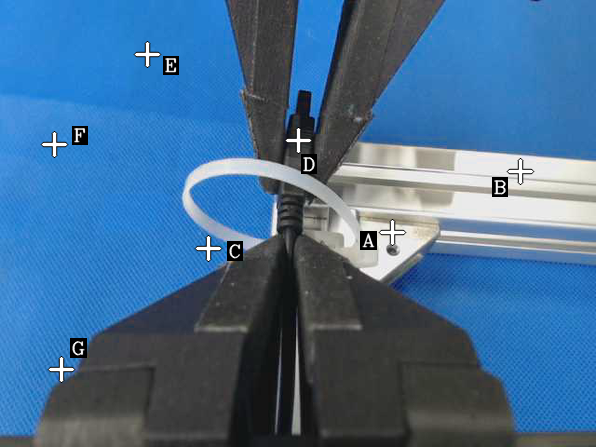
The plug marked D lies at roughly 7 inches from the camera.
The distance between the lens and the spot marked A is 8 inches.
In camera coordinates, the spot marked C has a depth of 9 inches.
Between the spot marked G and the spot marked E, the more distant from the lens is the spot marked E.
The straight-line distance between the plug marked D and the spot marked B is 4 inches.
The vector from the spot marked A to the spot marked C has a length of 3 inches.
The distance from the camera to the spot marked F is 10 inches.
